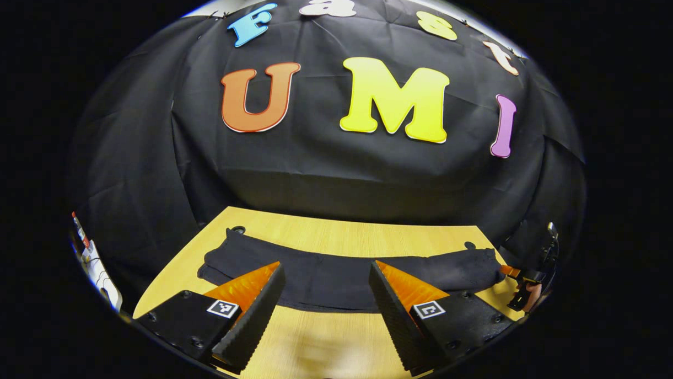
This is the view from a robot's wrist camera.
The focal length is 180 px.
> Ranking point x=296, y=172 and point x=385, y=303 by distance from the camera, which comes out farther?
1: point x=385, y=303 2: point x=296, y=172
2
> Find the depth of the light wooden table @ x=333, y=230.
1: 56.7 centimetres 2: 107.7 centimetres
1
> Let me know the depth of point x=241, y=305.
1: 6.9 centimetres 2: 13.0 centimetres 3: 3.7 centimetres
1
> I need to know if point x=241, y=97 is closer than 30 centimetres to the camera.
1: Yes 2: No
2
